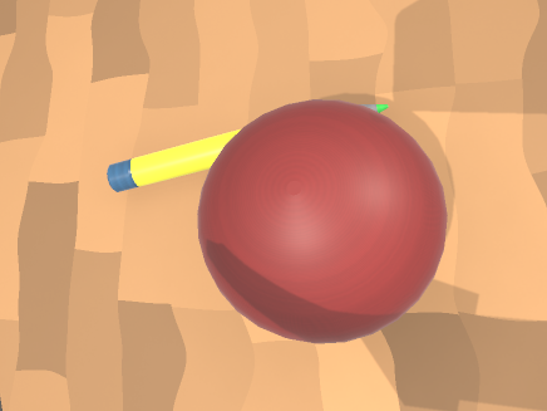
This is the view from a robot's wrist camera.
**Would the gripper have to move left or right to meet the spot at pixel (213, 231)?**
left

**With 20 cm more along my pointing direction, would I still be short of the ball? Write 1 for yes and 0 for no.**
0

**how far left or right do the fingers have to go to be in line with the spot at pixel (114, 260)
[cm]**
left 5

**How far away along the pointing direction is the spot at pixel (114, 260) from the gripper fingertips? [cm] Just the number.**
14

